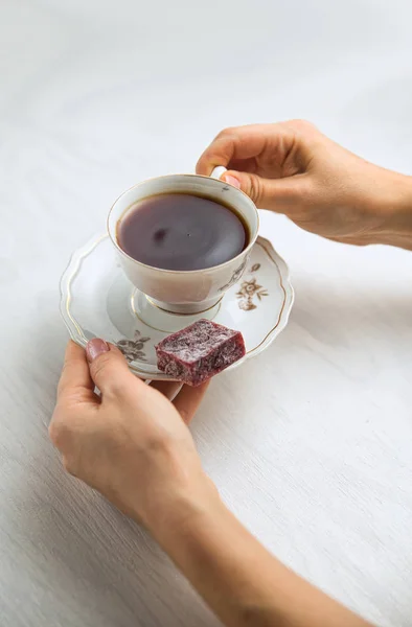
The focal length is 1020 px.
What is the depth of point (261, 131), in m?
0.68
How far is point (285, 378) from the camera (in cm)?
62.9
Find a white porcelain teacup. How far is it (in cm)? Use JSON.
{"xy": [193, 280], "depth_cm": 58.0}
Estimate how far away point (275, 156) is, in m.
0.69
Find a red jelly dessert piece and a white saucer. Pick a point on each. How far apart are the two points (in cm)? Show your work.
Red jelly dessert piece: pixel (199, 351), depth ~ 57.0 cm
White saucer: pixel (151, 324), depth ~ 61.6 cm
Difference across the image ~ 3.3 cm
Depth difference = 61.6 - 57.0 = 4.6 cm
Straight-line distance = sqrt(difference across the image**2 + depth difference**2) = sqrt(3.3**2 + 4.6**2) = 5.7 cm
